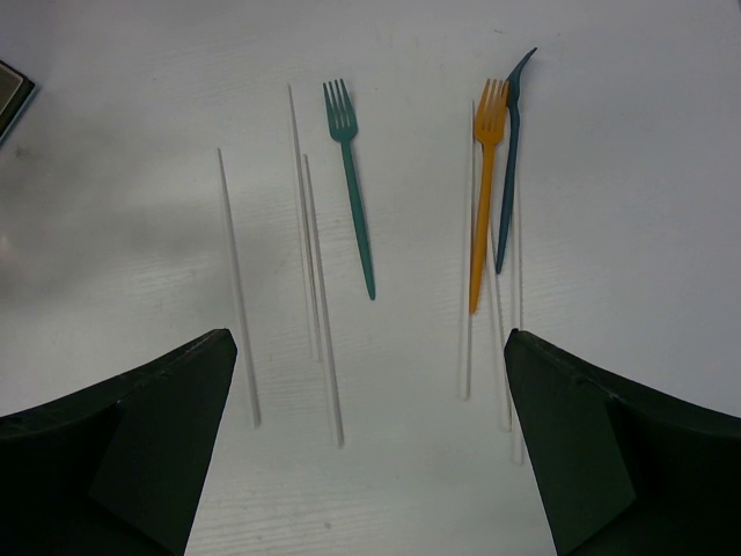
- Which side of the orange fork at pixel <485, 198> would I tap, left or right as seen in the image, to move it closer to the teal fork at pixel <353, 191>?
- right
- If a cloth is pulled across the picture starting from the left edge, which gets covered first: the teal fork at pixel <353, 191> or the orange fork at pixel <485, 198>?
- the teal fork
